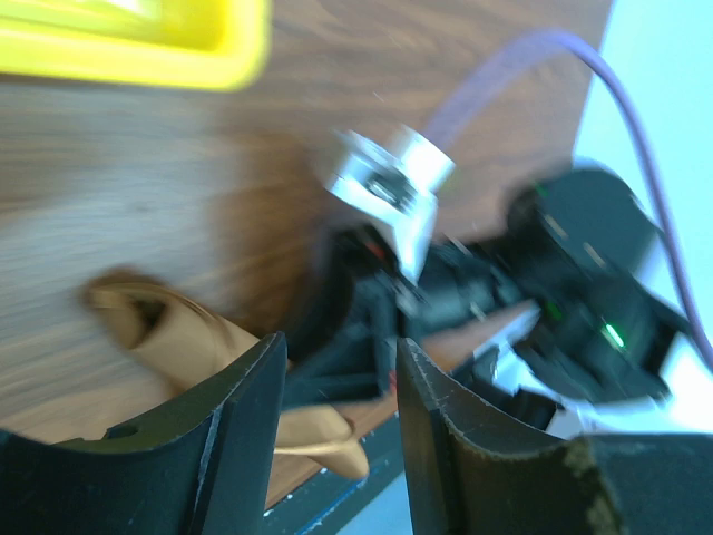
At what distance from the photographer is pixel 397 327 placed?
0.797 ft

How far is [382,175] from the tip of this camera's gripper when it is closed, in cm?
8.5

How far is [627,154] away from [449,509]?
73.6 centimetres

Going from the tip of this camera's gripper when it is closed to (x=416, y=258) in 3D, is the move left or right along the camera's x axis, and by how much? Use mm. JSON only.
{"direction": "right", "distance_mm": 36}

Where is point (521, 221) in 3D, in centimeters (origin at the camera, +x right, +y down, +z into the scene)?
(8.4, -2.7, 23.1)

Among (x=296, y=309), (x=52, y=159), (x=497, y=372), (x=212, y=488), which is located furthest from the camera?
(x=497, y=372)

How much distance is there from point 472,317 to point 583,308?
2.40 inches

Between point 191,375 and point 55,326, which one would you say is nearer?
point 55,326

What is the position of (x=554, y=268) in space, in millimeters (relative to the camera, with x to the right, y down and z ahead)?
(96, -2, 218)

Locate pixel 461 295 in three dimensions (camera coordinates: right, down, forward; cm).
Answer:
(5.7, 1.4, 25.4)

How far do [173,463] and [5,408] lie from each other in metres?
0.20

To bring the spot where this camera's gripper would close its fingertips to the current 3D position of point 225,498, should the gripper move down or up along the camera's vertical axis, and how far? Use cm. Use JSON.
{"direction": "down", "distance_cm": 1.7}

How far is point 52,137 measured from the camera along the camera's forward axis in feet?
0.57

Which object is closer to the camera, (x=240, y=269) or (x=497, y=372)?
(x=240, y=269)

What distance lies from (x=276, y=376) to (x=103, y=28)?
0.16 m

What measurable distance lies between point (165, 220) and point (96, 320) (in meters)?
0.06

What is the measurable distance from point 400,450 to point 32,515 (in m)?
0.54

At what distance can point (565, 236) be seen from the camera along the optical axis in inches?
8.03

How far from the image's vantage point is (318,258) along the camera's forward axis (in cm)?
31.2

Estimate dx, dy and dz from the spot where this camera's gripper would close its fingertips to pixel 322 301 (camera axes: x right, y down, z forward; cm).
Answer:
(-1.7, -0.6, 11.9)

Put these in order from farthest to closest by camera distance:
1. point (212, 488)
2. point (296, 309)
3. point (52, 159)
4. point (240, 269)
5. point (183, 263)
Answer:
point (296, 309) → point (240, 269) → point (183, 263) → point (52, 159) → point (212, 488)

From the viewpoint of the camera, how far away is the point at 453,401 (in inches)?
3.47

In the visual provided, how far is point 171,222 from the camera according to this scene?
221 millimetres

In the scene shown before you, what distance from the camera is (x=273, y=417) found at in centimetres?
12.3

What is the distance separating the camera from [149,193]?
20.8 cm

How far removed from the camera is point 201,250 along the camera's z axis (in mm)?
240

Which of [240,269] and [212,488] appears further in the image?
[240,269]
